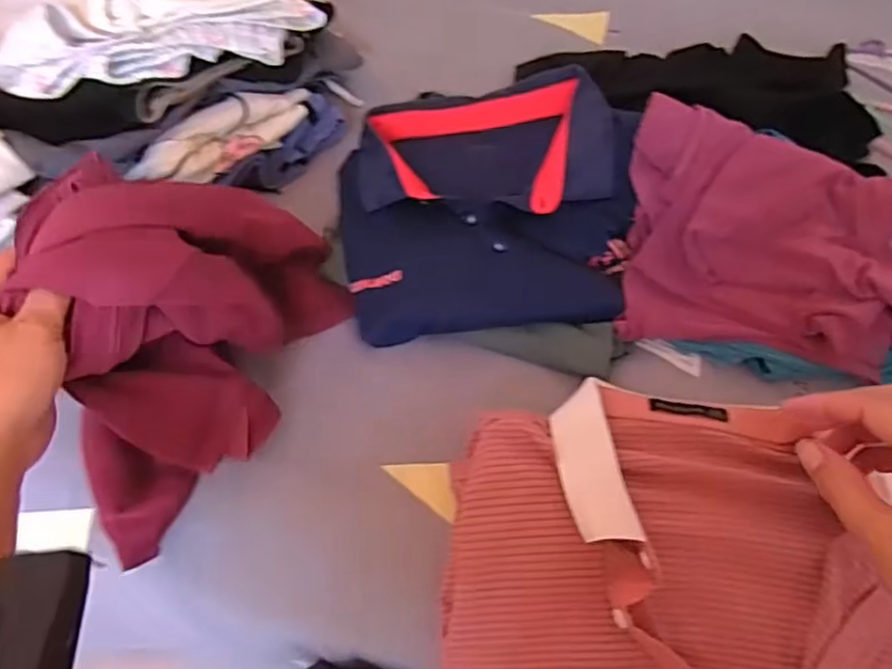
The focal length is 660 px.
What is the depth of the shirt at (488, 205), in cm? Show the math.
Endpoints: (339, 205), (636, 205)
Actual span ~ 25.8 cm
Span in pixels = 636 - 339 = 297 px
Depth = focal length * actual span / span in pixels = 660 * 25.8 / 297 = 57.3 cm
